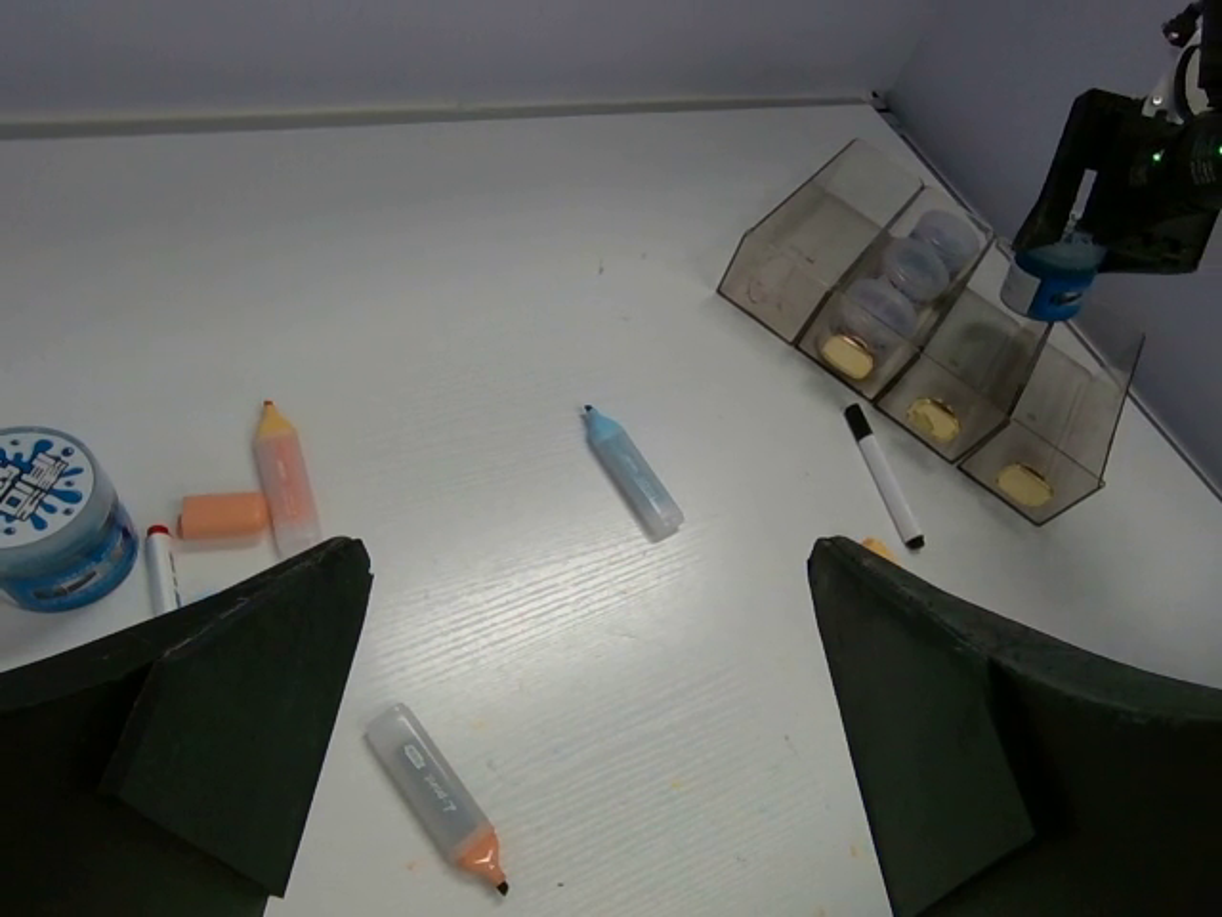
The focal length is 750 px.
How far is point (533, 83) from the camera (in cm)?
68.8
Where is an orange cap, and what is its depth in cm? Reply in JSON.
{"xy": [210, 514], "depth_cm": 38.7}
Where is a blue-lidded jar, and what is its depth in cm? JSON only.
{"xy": [69, 543], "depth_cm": 31.9}
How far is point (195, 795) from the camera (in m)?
0.091
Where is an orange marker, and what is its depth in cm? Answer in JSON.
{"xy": [277, 447], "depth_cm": 42.0}
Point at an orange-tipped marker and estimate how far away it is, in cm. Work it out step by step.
Position in the image: (455, 822)
Opposite edges: (420, 820), (465, 789)
Apparent size = √((465 − 420)² + (820 − 789)²) = 55 px
Physical size ≈ 2.5 cm
Depth = focal length × physical size ÷ apparent size = 750 × 2.5 ÷ 55 = 34.1 cm
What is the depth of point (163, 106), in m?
0.559
